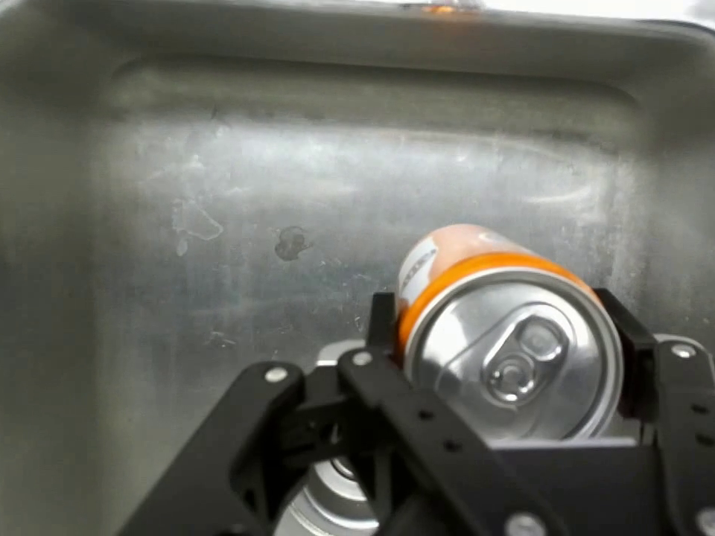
Comparing how far the can at (515, 357) and the drain at (332, 498) are from the camera, the farther is the drain.
The vector from the can at (515, 357) to the drain at (332, 498) has a length of 29.8 cm.
Measured from the camera, the surface at (156, 223) is 36.0 cm away.
The 3D distance between the surface at (642, 46) and the surface at (280, 367) comes to 22.6 cm.
